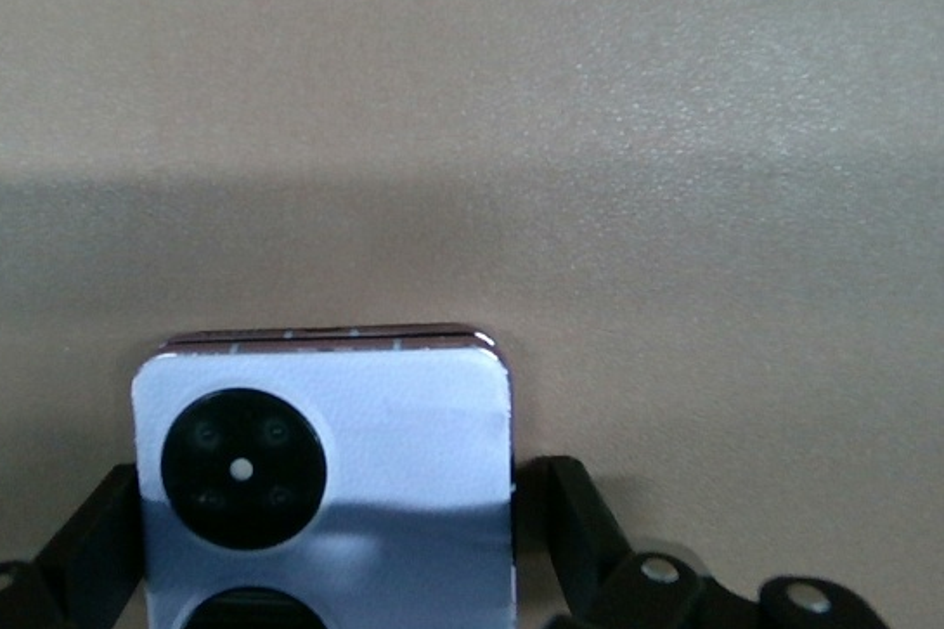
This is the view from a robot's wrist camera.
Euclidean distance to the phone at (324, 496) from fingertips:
34 millimetres
